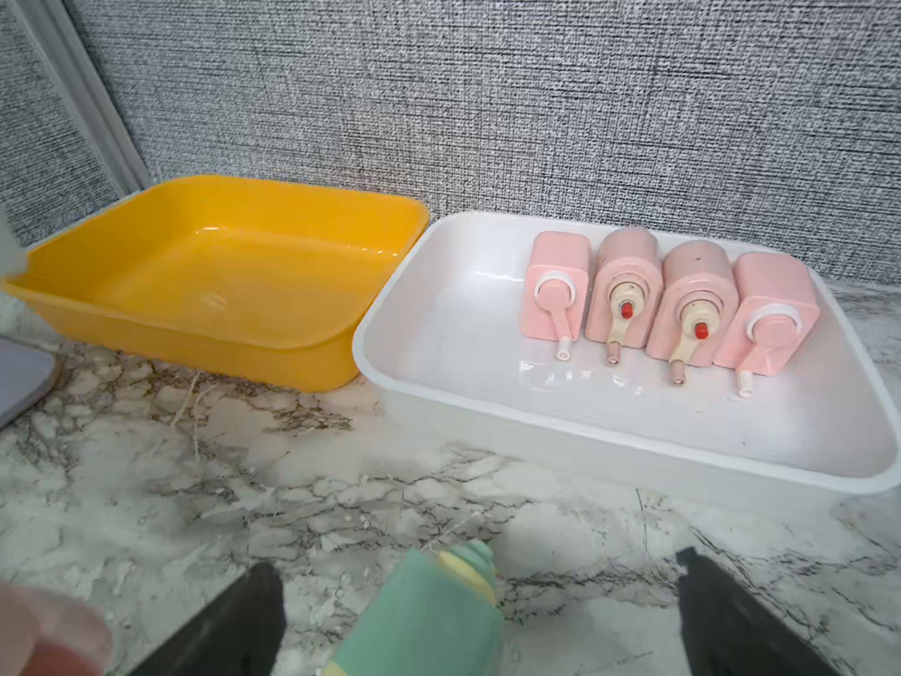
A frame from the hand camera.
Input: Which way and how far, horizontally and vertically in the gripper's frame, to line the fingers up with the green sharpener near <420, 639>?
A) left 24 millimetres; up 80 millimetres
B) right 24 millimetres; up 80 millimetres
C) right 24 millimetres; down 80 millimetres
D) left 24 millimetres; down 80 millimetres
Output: D)
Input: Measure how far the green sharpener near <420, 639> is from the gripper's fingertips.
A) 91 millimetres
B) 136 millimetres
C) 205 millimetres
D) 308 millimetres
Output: A)
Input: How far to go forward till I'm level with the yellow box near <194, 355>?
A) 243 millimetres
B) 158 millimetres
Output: A)
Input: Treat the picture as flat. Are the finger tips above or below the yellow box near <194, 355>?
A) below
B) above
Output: A)
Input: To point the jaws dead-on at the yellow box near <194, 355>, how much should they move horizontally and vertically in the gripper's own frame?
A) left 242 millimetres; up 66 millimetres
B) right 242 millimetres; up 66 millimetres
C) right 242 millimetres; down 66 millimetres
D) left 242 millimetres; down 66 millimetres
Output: D)
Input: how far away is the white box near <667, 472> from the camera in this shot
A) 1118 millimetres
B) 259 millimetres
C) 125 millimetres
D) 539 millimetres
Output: B)
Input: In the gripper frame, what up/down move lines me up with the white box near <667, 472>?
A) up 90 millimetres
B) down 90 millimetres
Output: B)
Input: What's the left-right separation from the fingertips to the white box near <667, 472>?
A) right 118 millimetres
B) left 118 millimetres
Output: A)
